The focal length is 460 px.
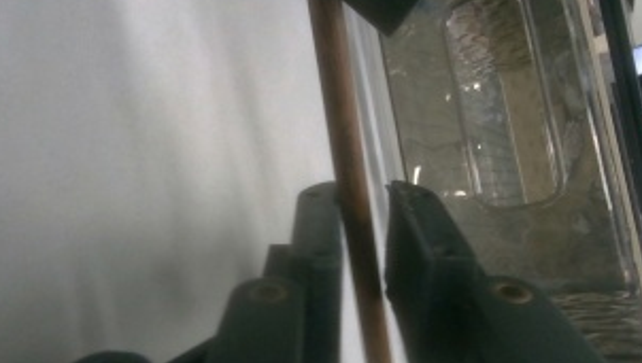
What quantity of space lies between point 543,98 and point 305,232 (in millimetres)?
125

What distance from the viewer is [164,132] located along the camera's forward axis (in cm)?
10.0

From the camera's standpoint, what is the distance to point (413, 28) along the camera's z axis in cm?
19.2

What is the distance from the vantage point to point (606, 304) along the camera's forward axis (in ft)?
0.513

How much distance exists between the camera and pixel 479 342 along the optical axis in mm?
63

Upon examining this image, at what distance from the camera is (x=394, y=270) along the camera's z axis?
0.288 feet

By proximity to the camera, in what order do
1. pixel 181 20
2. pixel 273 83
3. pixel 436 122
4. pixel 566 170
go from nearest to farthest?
pixel 181 20, pixel 273 83, pixel 566 170, pixel 436 122

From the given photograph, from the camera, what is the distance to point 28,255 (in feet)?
0.238

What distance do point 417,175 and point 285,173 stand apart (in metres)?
0.077

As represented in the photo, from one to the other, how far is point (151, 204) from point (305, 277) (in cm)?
4.1

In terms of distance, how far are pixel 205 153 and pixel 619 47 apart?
3.717ft

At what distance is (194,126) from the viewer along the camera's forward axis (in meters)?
0.107

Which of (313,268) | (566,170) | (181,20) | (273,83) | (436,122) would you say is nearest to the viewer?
(313,268)

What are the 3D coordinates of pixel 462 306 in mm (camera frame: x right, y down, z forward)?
(22, 19, 71)

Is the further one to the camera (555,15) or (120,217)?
(555,15)

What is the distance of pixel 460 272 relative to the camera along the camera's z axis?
7.1 centimetres

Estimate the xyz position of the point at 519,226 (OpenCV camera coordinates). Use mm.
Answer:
(73, 17, 169)

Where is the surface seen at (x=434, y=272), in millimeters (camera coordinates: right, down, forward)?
(17, 14, 71)

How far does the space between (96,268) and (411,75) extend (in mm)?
148

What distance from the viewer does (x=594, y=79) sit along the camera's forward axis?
0.508ft

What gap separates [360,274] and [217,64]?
66 millimetres

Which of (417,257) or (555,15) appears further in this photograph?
(555,15)
